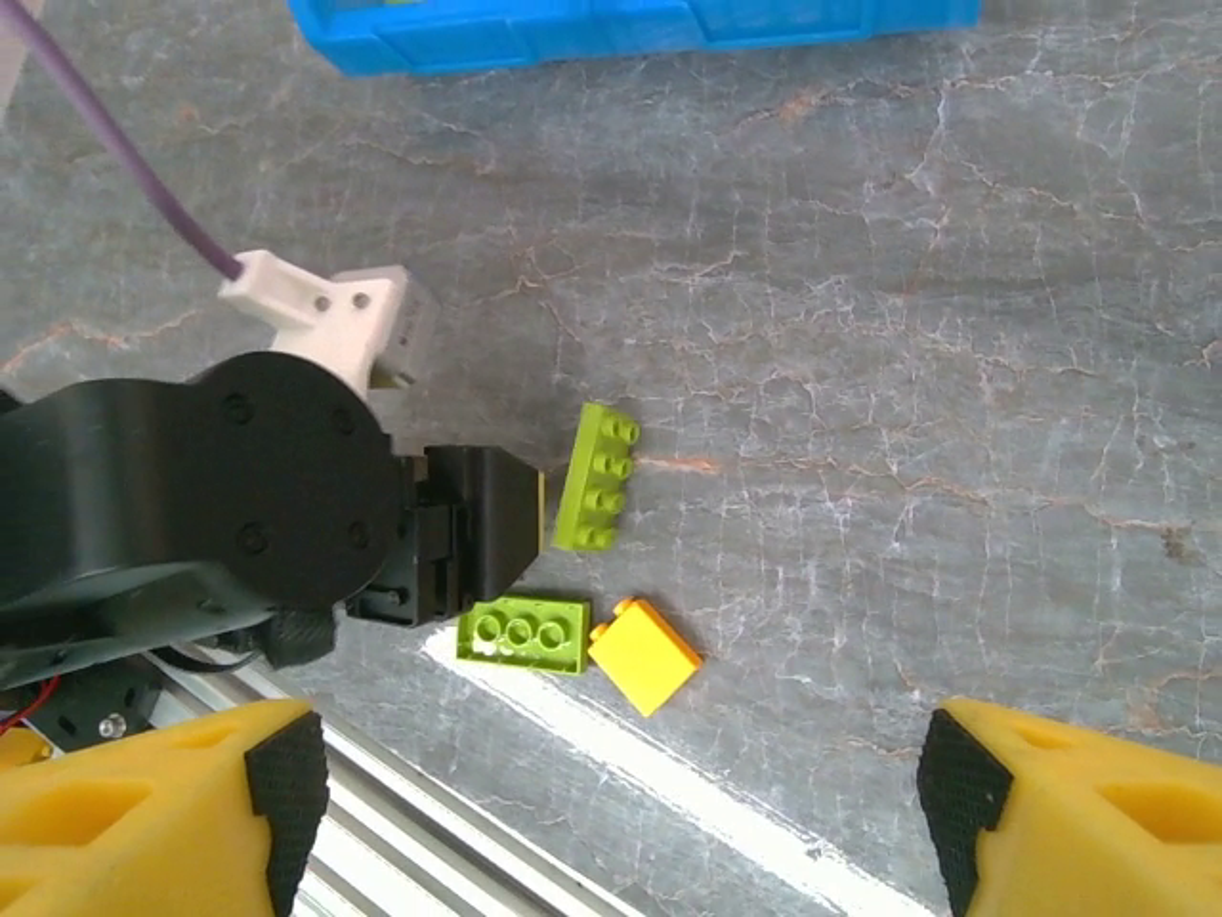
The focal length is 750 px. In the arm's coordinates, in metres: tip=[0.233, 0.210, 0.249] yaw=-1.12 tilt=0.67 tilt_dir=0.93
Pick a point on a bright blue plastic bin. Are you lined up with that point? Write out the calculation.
Bright blue plastic bin: at (367, 37)
Where the gripper would land if lowered straight down: (813, 604)
Offset right in the image ≈ -0.193 m
Offset up in the image ≈ 0.265 m
Image right, in the arm's axes = (cos(yaw), sin(yaw)) = (cos(-1.12), sin(-1.12)) = (0.436, -0.900)
Image up, in the arm's axes = (-sin(yaw), cos(yaw)) = (0.900, 0.436)
Move = offset right · image right + offset up · image up = -0.193 · (0.436, -0.900) + 0.265 · (0.900, 0.436) = (0.154, 0.289) m
Goal = tip + move = (0.233, 0.210) + (0.154, 0.289) = (0.387, 0.499) m
Distance to move = √(0.154² + 0.289²) = 0.327 m
Lined up (within 0.02 m)? 0.327 ≥ 0.02, so no
